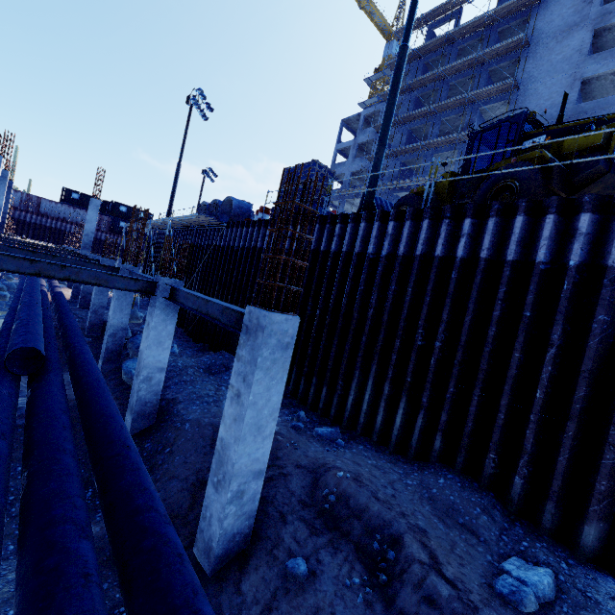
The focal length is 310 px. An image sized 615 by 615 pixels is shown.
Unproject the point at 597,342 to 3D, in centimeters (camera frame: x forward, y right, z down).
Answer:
(507, 478, 58)

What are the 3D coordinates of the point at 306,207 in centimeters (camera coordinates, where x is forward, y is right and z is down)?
(450, -2, -147)

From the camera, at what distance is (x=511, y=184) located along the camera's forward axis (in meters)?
8.28

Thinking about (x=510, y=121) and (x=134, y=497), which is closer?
(x=134, y=497)

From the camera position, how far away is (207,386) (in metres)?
10.6

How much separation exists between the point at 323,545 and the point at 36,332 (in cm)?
881

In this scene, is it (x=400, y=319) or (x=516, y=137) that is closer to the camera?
(x=400, y=319)

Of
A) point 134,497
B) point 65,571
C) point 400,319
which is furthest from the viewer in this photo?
point 400,319

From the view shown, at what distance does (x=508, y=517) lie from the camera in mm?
5422

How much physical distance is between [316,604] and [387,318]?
18.9 ft

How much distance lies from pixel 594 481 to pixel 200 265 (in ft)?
55.9

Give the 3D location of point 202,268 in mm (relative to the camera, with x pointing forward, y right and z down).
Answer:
(17266, -5908, -2185)

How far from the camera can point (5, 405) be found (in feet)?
18.6

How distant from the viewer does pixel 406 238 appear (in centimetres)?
798

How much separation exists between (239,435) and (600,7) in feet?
137

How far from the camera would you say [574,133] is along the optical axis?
819 centimetres

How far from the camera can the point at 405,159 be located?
3684cm

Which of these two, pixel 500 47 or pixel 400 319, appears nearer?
pixel 400 319

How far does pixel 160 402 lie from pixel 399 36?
1920 inches

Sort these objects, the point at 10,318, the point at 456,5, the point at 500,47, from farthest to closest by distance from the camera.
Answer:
1. the point at 456,5
2. the point at 500,47
3. the point at 10,318

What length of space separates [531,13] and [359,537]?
4429 cm

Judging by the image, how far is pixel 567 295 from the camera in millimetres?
5434

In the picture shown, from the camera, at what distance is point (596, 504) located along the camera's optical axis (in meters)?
4.82
